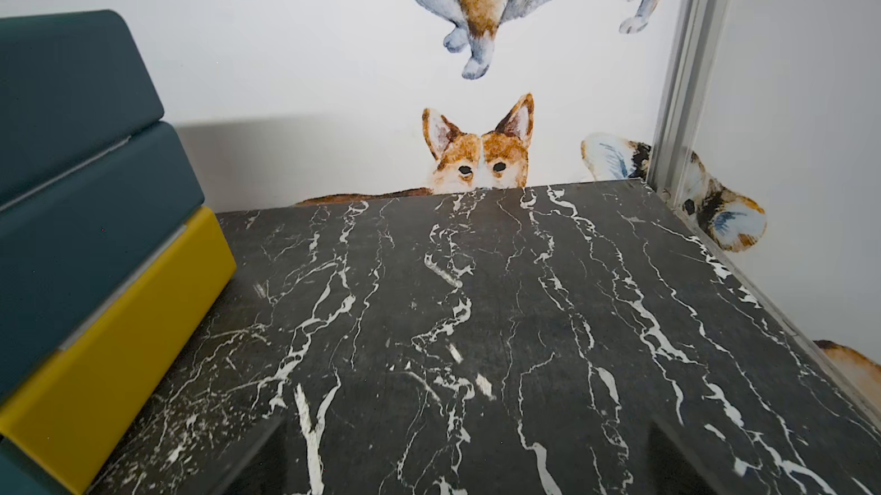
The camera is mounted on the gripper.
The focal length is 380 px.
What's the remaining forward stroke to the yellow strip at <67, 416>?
7.9 centimetres
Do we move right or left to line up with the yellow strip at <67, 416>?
left
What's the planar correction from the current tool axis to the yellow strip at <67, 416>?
left by 22.7 centimetres, down by 9.8 centimetres
